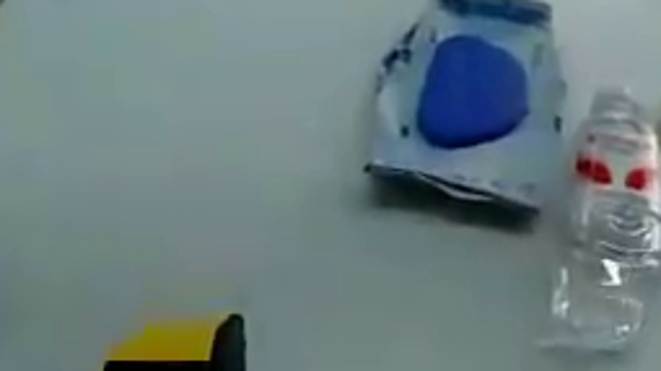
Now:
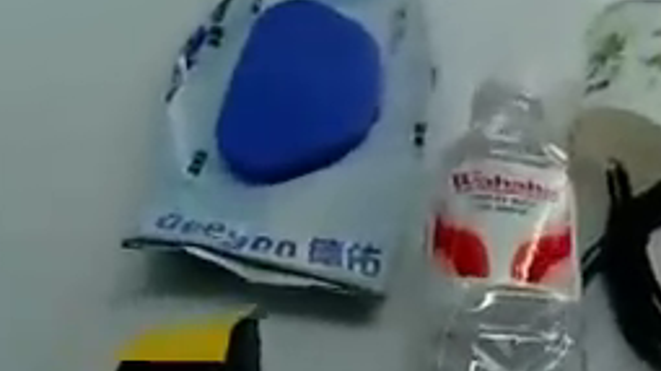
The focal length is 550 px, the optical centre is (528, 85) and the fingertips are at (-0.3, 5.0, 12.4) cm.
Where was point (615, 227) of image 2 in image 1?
out of view
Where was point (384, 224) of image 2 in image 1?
[537, 173]
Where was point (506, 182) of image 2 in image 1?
[621, 139]
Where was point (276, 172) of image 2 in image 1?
[460, 141]
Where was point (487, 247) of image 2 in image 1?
[612, 173]
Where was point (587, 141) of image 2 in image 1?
out of view
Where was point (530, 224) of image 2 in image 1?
[641, 160]
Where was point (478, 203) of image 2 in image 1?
[605, 147]
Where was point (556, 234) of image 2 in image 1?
[651, 169]
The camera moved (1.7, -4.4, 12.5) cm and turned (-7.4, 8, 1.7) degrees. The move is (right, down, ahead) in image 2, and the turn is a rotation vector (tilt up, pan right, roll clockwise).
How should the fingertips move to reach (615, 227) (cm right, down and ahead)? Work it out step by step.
Match in image 1: out of view, so can't triangulate
Depth by eye: about 23.4 cm
Right of the camera: about 3.8 cm
Down from the camera: about 6.2 cm
From the fingertips = (right, down, depth) - fingertips = (3.8, 6.2, 23.4) - (-0.3, 5.0, 12.4) = (4.1, 1.2, 11.0) cm
Between the fingers? no
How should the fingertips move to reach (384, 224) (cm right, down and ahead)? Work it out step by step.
Match in image 1: (537, 173)
Lens distortion: small
Without the rotation = (537, 173) rotated by (7.4, -8, -1.7) degrees = (462, 102)
Disparity in y = 102 - 224 = -122 px
Pixels from centre = 102 - 85 = 17 px
Depth = (focal length * move down - pixels from centre * move ahead) / disparity = (550 * (-4.4) - 17 * 12.5) / (-122) = (-2420 - 212.5) / (-122) = -2632.5 / (-122) = 21.6 cm
Right of the camera: about -5.9 cm
Down from the camera: about 5.7 cm
From the fingertips = (right, down, depth) - fingertips = (-5.9, 5.7, 21.6) - (-0.3, 5.0, 12.4) = (-5.6, 0.7, 9.2) cm
Between the fingers? no
